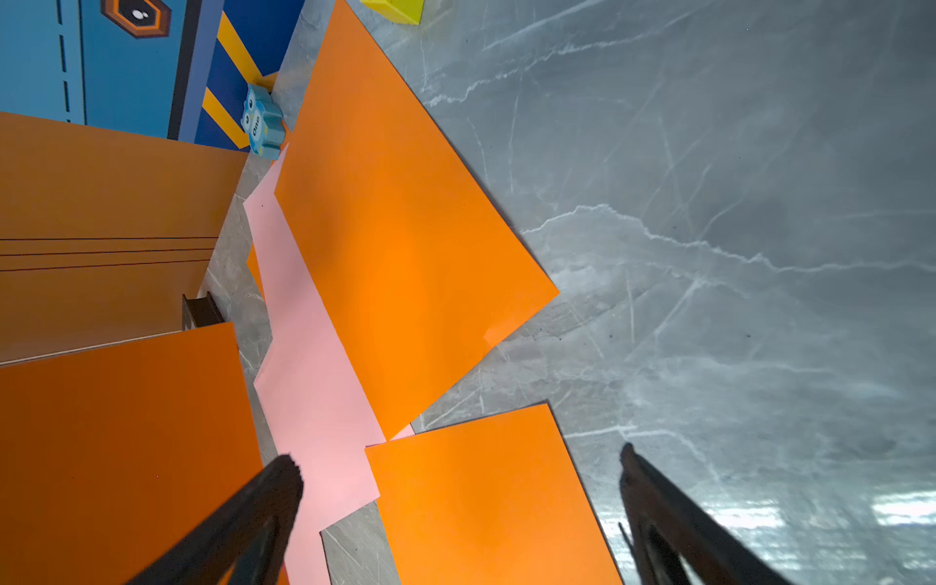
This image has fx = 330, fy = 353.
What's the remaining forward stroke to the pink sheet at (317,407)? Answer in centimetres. around 21.7 cm
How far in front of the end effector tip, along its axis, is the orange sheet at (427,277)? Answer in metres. around 0.159 m
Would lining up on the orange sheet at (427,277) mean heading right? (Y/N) N
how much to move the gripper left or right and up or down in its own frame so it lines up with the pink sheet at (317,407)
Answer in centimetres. left 16.6 cm, down 19.9 cm
